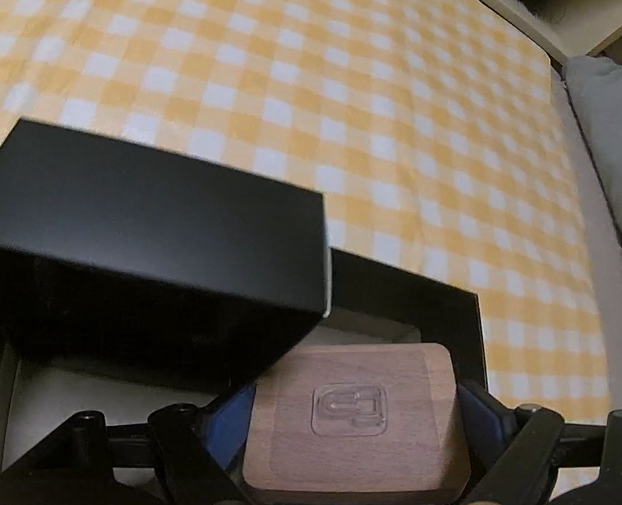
> How far do you reckon the point at (344, 322) is from the point at (450, 279), in centimeters?
9.9 centimetres
> How far do you reckon the point at (443, 334) is from the point at (349, 39), in centimeters?
25.3 centimetres
> How far do you reckon the point at (440, 142) is from the point at (607, 30), in centimeters?
47.5 centimetres
> Distance of the point at (344, 322) from the lens, in centimeters?
21.3 centimetres
> Let me know whether the point at (443, 334) is farther from the camera than 40 centimetres.
no
